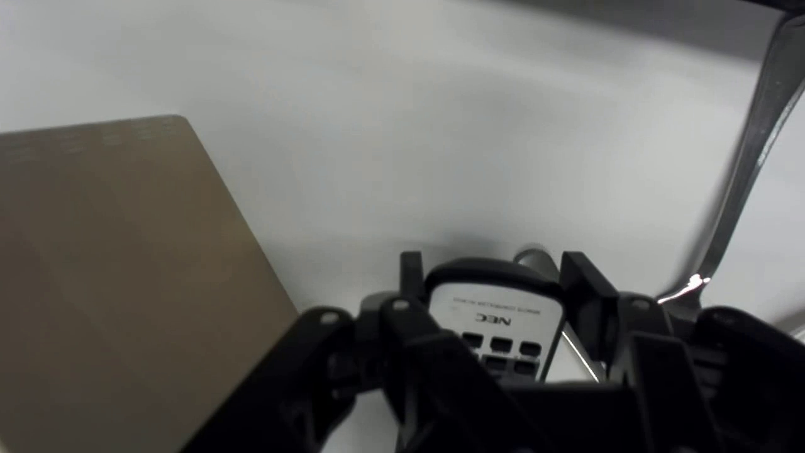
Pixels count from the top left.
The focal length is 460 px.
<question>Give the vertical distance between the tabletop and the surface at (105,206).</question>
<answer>about 7.8 centimetres</answer>
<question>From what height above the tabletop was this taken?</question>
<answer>about 21.8 centimetres</answer>
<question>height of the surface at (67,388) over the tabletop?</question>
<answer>about 12.3 centimetres</answer>
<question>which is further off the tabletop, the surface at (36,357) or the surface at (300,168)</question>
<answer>the surface at (36,357)</answer>
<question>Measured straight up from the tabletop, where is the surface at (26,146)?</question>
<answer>about 9.2 centimetres</answer>
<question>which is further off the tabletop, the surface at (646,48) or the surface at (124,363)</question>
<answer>the surface at (124,363)</answer>
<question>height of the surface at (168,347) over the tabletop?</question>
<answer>about 8.8 centimetres</answer>
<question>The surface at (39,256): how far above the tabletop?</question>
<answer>about 10.9 centimetres</answer>
